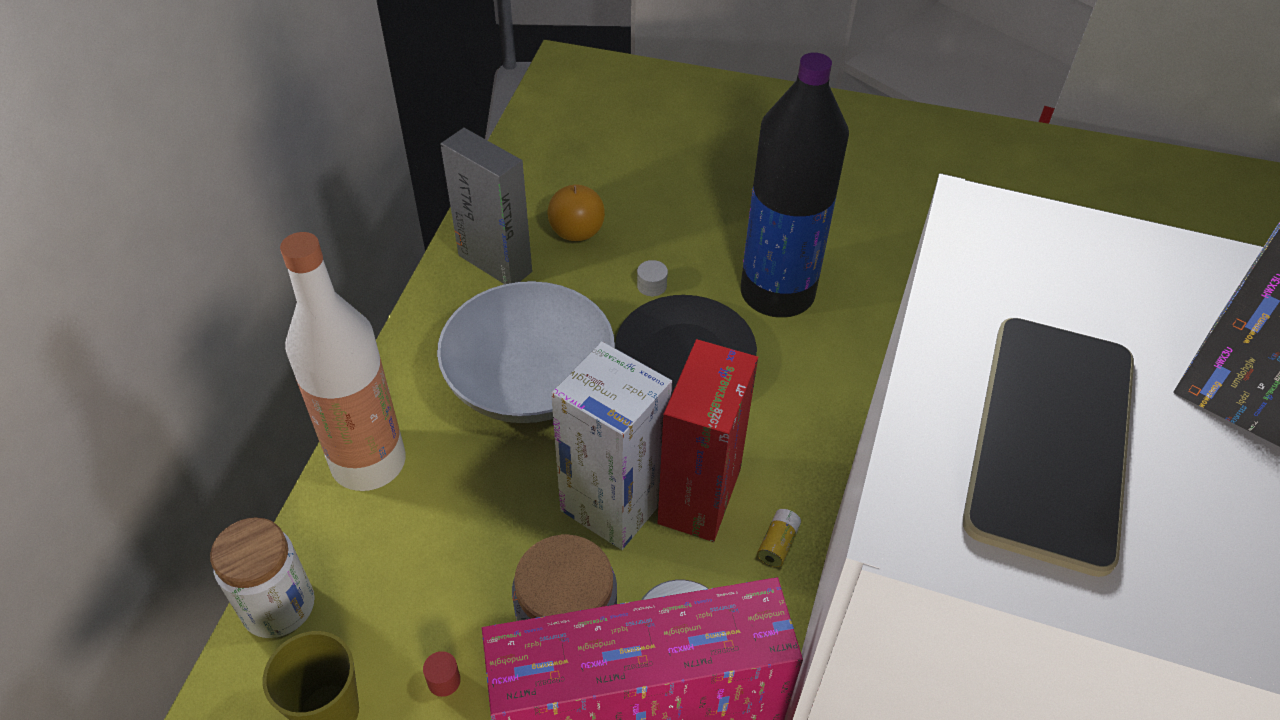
How much depth separates the cup at pixel (312,678) from pixel (756,441), in mm? approximately 193 millimetres
How far does the camera sit from the box at pixel (704,438), in mm? approximately 904 millimetres
Find the distance between pixel (610,544) and the camera. Answer in mm. approximately 1021 millimetres
